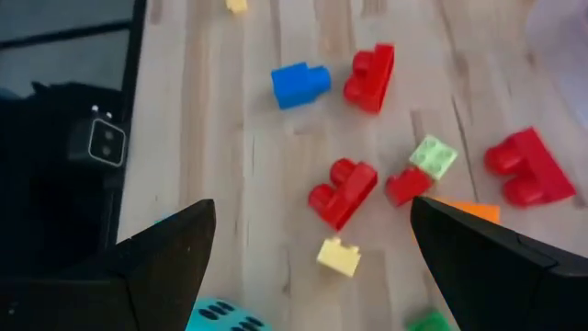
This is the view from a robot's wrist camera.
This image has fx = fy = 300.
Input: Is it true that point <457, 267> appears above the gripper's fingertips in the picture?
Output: No.
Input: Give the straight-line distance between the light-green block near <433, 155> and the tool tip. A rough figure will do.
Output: Measured from the fingertips, the light-green block near <433, 155> is 20cm away.
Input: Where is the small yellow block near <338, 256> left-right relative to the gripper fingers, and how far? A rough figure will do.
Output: The left-right offset of the small yellow block near <338, 256> with respect to the end effector is 3cm right.
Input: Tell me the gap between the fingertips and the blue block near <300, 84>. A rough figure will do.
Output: The blue block near <300, 84> is located 22cm from the end effector's fingertips.
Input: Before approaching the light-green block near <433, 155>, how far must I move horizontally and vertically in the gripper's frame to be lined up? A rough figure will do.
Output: In the tool frame, pointing the fingers straight at the light-green block near <433, 155> calls for a shift of 12cm right and 3cm down.
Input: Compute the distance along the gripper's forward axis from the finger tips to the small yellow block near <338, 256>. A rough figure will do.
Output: The remaining forward travel before the fingers are even with the small yellow block near <338, 256> is 11cm.
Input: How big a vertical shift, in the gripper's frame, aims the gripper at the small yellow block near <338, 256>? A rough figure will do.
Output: In the gripper's frame, the small yellow block near <338, 256> sits relative to its pointing line, up or down, at 10cm down.
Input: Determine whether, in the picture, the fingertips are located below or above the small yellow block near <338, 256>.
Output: The fingertips appear above the small yellow block near <338, 256> in the picture.
